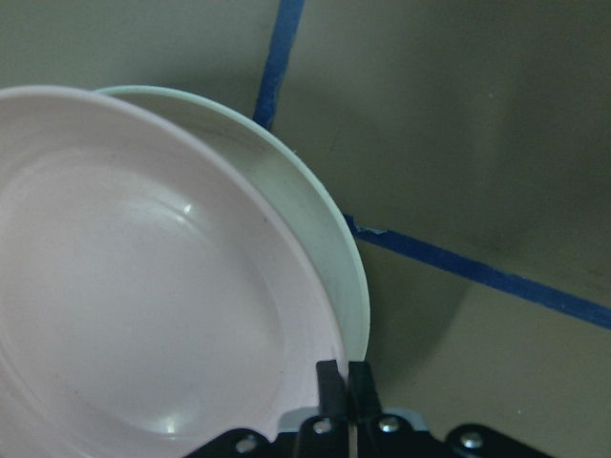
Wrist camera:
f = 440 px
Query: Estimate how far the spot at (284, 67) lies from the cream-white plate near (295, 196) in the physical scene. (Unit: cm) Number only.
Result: 5.7
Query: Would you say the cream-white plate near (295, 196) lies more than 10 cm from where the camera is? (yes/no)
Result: Yes
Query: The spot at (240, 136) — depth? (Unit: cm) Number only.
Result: 18.9
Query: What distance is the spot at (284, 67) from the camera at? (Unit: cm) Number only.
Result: 19.4
